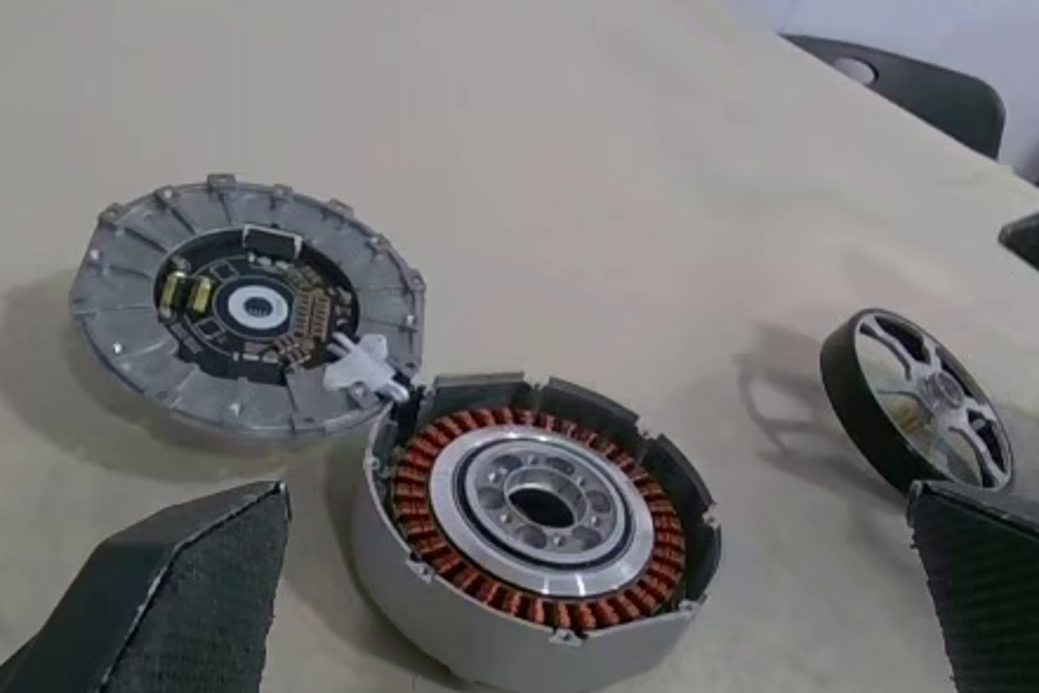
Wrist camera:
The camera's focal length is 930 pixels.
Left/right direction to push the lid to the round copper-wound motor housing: right.
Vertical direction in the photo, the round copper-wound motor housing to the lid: up.
